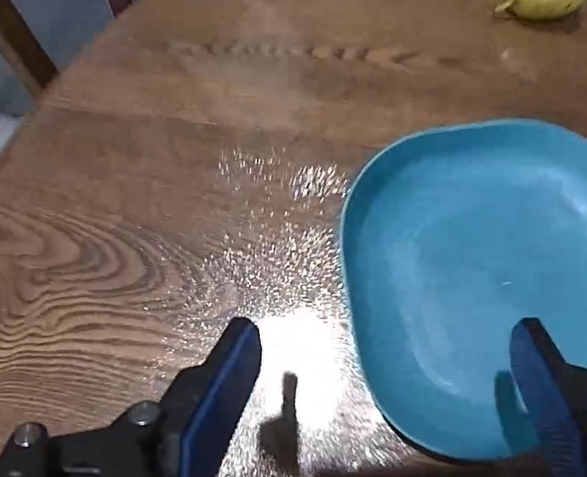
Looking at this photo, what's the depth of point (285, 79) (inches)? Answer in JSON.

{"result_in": 9.1}

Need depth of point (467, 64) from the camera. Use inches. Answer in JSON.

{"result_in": 8.8}

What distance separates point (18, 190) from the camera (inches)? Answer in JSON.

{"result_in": 8.7}

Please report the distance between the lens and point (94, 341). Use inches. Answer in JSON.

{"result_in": 6.9}

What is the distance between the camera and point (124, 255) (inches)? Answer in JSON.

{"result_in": 7.6}

